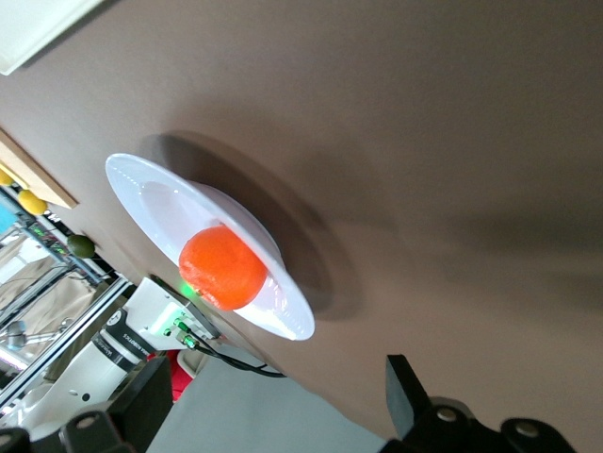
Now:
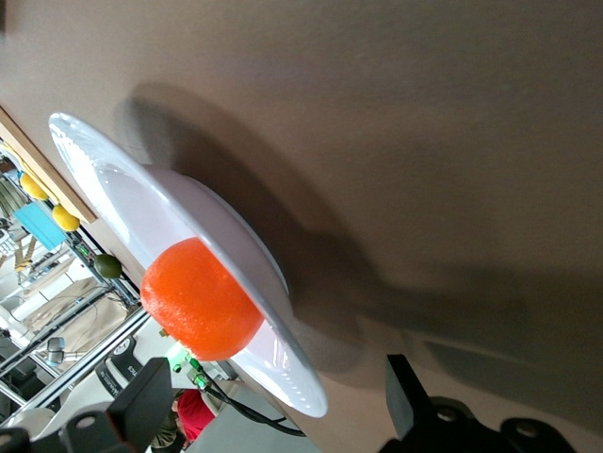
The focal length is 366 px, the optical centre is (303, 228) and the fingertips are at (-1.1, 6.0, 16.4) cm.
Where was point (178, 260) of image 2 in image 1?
[210, 241]
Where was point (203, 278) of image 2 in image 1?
[228, 252]
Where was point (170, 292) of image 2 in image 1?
[205, 264]
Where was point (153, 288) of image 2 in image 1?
[192, 263]
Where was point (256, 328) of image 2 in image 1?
[261, 285]
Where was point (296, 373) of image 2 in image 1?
[295, 309]
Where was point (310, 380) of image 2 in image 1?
[306, 312]
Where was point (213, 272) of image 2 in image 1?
[235, 247]
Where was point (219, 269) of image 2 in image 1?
[239, 244]
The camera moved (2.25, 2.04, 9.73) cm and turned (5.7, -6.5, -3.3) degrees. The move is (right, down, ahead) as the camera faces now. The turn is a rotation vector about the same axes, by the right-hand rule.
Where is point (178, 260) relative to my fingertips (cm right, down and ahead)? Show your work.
Match in image 1: (210, 241)
Lens distortion: small
With the camera's turn undone = (210, 241) rotated by (-5.7, 6.5, 3.3) degrees = (251, 273)
Parallax in x = 251 - 178 = 73 px
Pixels from centre = 251 - 303 = -52 px
Depth = (focal length * move right - pixels from centre * move ahead) / parallax = (366 * 2.25 - (-52) * 9.73) / 73 = (823.5 - (-505.96)) / 73 = 1329.46 / 73 = 18.2 cm
Right of the camera = (x - centre x) * depth / focal length = (178 - 303) * 18.2 / 366 = -6.2 cm
Down from the camera = (y - centre y) * depth / focal length = (260 - 228) * 18.2 / 366 = 1.6 cm
Offset = (right, down, depth) - fingertips = (-6.2, 1.6, 18.2) - (-1.1, 6.0, 16.4) = (-5.1, -4.4, 1.8) cm
Between the fingers? no
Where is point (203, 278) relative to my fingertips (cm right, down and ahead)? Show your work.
Match in image 1: (228, 252)
Lens distortion: small
With the camera's turn undone = (228, 252) rotated by (-5.7, 6.5, 3.3) degrees = (268, 285)
Parallax in x = 268 - 203 = 65 px
Pixels from centre = 268 - 303 = -35 px
Depth = (focal length * move right - pixels from centre * move ahead) / parallax = (366 * 2.25 - (-35) * 9.73) / 65 = (823.5 - (-340.55)) / 65 = 1164.05 / 65 = 17.9 cm
Right of the camera = (x - centre x) * depth / focal length = (203 - 303) * 17.9 / 366 = -4.9 cm
Down from the camera = (y - centre y) * depth / focal length = (278 - 228) * 17.9 / 366 = 2.4 cm
Offset = (right, down, depth) - fingertips = (-4.9, 2.4, 17.9) - (-1.1, 6.0, 16.4) = (-3.8, -3.6, 1.5) cm
Between the fingers? no
